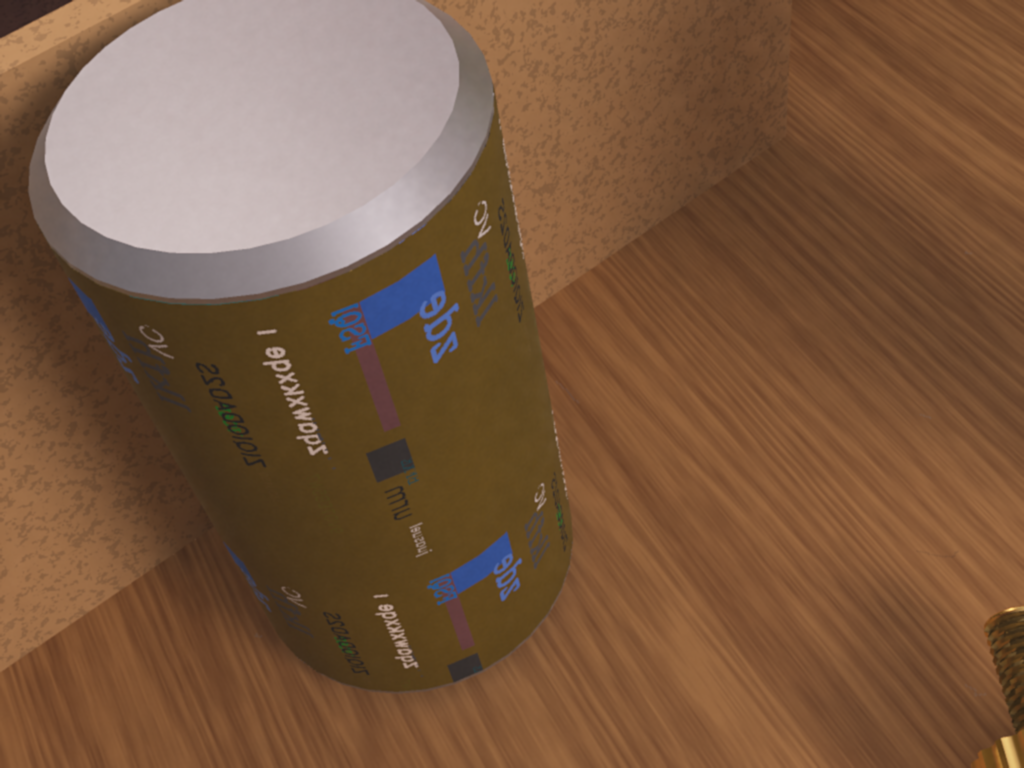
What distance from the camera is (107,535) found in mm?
265

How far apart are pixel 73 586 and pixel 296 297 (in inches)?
5.28

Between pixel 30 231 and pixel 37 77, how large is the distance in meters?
0.027

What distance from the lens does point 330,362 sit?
17.2 cm

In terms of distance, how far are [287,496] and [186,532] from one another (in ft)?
0.304

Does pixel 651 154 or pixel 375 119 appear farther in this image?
pixel 651 154

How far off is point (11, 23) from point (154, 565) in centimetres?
21.9

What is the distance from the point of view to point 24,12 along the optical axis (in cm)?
41.5

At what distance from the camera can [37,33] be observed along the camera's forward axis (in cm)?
19.8

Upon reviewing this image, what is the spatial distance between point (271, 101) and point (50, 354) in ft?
0.258

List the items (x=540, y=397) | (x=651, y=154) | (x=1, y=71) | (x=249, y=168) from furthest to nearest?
1. (x=651, y=154)
2. (x=540, y=397)
3. (x=1, y=71)
4. (x=249, y=168)

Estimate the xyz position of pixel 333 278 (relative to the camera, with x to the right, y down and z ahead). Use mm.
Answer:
(-22, -13, 161)

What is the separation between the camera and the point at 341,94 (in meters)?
0.176

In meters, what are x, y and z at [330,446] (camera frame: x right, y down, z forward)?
(-0.026, 0.009, 0.185)

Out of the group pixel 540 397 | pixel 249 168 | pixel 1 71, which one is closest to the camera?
pixel 249 168

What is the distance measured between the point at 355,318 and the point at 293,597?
75 millimetres

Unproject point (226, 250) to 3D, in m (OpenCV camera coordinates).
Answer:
(-0.035, -0.016, 0.160)

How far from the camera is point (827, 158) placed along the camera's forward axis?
12.97 inches

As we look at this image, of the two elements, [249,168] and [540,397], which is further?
[540,397]

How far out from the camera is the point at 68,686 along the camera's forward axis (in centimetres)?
26.4

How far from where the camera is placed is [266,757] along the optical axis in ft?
0.816

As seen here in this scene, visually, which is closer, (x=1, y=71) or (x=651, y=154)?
(x=1, y=71)

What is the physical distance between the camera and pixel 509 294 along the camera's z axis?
0.635ft
